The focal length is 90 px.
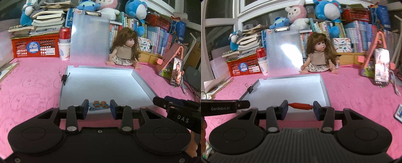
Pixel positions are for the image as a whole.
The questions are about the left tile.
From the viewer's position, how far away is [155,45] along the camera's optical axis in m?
0.619

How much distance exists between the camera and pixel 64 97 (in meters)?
0.252

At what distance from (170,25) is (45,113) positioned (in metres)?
1.023

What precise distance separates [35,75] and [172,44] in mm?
1024

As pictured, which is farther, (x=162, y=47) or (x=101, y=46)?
(x=162, y=47)

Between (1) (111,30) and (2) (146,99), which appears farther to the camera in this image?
(1) (111,30)

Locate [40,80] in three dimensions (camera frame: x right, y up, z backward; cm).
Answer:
(-22.7, -0.6, -30.8)

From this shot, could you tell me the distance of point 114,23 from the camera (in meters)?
0.518

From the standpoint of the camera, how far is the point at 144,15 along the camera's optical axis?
545 mm

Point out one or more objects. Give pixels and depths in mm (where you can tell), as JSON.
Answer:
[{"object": "pink table", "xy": [31, 87], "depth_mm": 265}, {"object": "shallow white box", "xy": [143, 82], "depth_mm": 359}, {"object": "black binder clip", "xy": [64, 79], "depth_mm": 283}, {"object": "clear clipboard", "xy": [89, 36]}, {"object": "long-haired doll", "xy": [125, 50], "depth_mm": 523}]

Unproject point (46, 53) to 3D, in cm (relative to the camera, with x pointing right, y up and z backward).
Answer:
(-33.2, 16.0, -50.0)

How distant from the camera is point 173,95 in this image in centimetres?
36.0

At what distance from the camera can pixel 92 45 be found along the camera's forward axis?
1.660 feet

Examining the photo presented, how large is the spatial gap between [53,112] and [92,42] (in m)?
0.486

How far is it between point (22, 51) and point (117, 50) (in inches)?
24.92

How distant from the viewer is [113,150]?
0.040 m

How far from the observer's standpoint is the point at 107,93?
309 mm

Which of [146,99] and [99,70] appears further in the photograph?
[99,70]
